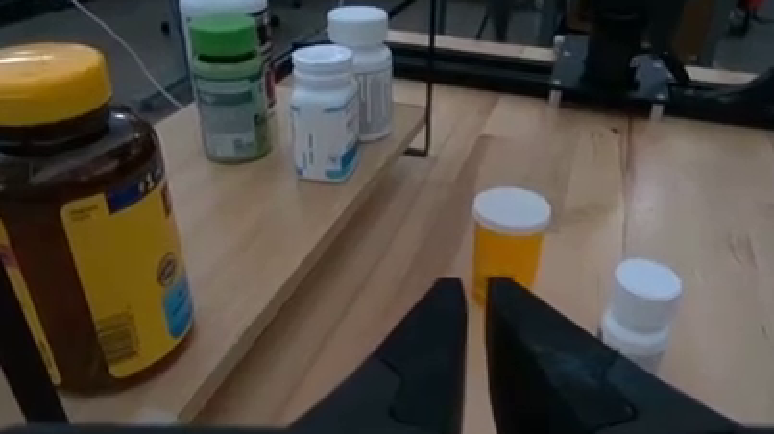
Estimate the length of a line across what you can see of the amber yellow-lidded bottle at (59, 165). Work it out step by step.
True size ≈ 14.0 cm
Endpoints: (4, 48), (155, 366)
Apparent size = √((155 - 4)² + (366 - 48)²) = 352 px
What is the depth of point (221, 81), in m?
0.415
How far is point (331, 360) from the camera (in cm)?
35.2
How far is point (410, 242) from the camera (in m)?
0.452
